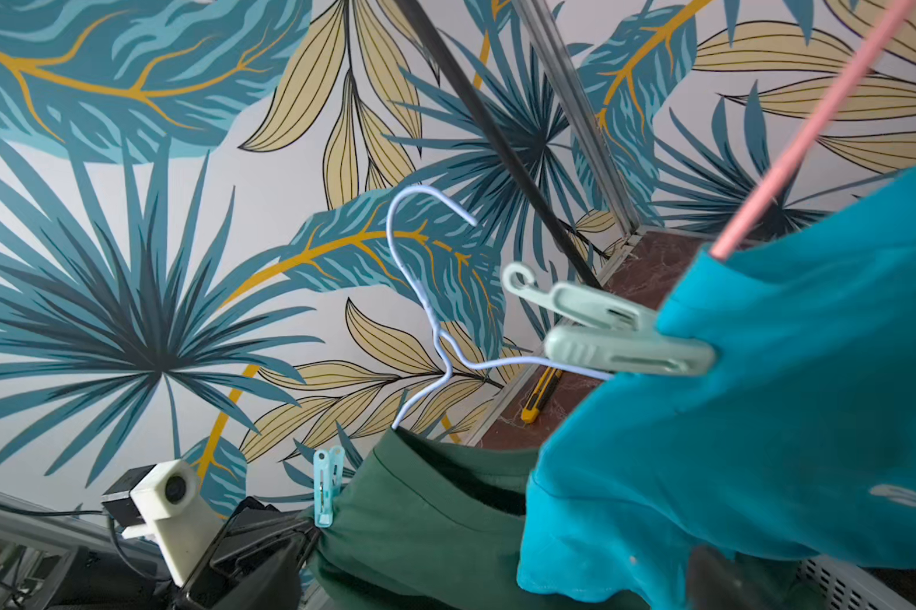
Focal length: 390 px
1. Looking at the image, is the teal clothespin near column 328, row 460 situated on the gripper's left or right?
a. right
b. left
b
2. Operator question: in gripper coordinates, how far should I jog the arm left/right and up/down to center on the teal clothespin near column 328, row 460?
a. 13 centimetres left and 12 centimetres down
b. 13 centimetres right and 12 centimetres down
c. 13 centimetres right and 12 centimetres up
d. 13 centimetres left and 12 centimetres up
a
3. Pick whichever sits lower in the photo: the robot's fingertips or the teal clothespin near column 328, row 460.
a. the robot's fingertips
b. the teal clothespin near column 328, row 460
a
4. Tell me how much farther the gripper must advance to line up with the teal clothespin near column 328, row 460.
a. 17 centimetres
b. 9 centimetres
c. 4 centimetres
a
